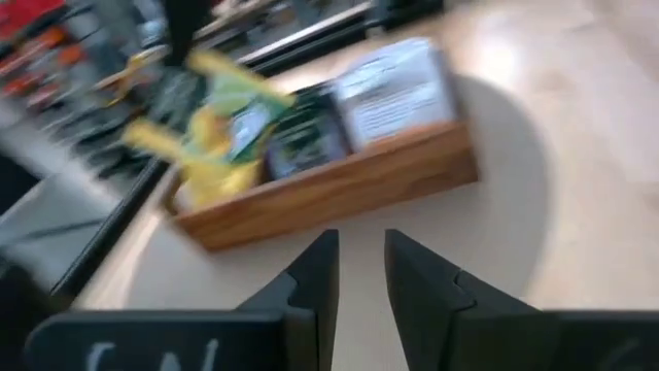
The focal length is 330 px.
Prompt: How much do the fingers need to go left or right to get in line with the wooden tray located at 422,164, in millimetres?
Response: right by 48 mm

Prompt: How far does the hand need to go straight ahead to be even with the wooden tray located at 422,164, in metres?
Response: 0.111 m

